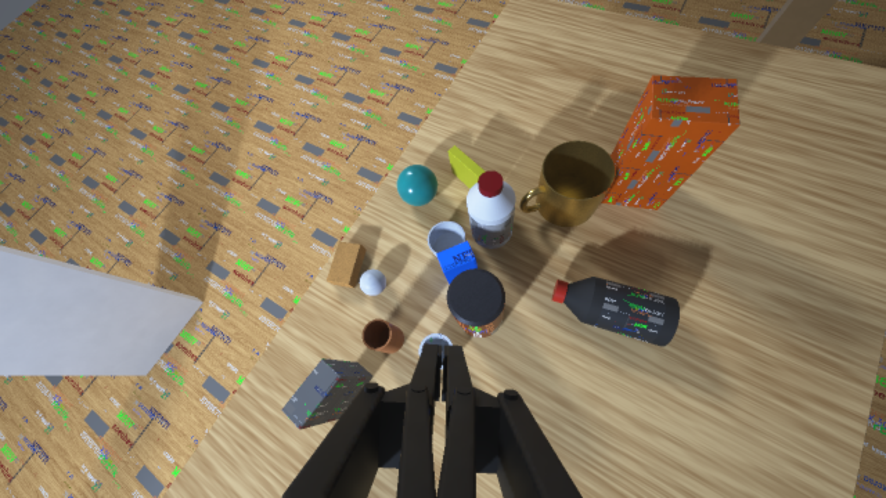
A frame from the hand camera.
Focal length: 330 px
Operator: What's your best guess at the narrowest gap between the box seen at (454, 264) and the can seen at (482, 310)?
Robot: 1.7cm.
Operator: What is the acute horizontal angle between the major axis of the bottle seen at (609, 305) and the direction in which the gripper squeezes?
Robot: 17 degrees.
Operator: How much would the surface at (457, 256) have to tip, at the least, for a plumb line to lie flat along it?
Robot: 89 degrees.
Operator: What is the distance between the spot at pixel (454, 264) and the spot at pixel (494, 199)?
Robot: 9.5cm.
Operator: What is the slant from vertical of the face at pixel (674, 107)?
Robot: 90 degrees.
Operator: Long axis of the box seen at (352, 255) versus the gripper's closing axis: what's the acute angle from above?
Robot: 81 degrees.
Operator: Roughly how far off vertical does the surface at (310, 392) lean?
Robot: 90 degrees.
